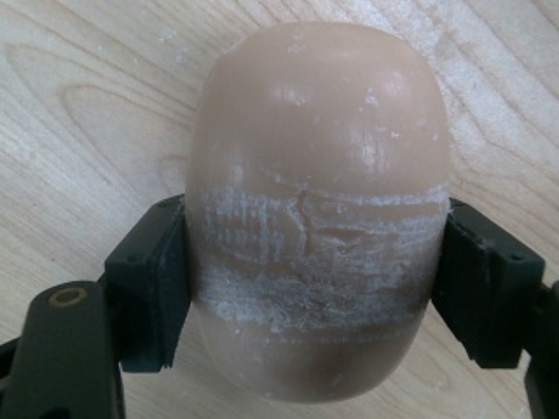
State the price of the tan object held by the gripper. Can't tell from the photo.
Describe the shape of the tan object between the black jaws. It is a smooth, oblong shape with rounded ends.
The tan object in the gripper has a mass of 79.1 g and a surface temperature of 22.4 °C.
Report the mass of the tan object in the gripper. The tan object has a mass of 79.1 g.
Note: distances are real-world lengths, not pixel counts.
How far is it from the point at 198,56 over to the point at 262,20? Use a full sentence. The 3D distance between the point at 198,56 and the point at 262,20 comes to 1.8 centimeters.
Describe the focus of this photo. Slightly soft, but details are visible.
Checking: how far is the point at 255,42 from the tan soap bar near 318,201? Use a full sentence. The vector from the point at 255,42 to the tan soap bar near 318,201 has a length of 3.2 centimeters.
